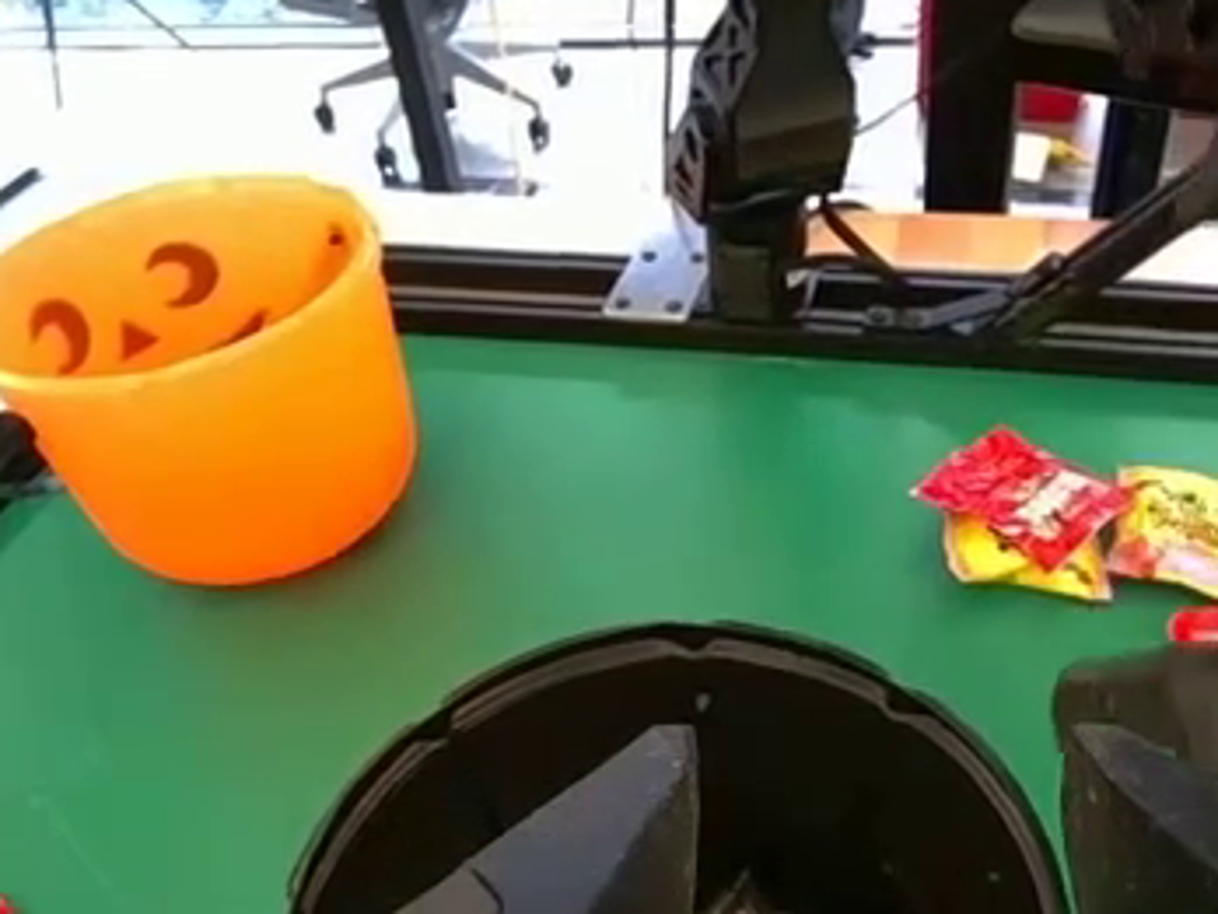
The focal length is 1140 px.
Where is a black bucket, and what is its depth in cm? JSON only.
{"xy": [862, 810], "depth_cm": 31.8}
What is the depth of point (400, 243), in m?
0.728
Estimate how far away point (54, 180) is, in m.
2.805
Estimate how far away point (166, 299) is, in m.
0.554
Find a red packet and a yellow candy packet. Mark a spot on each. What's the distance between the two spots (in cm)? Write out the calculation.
Red packet: at (1013, 485), depth ≈ 51.0 cm
Yellow candy packet: at (1198, 530), depth ≈ 50.4 cm
Gap across the image ≈ 8.4 cm
Depth gap = 51.0 - 50.4 = 0.6 cm
Total distance = √(gap across the image² + depth gap²) = √(8.4² + 0.6²) = 8.4 cm
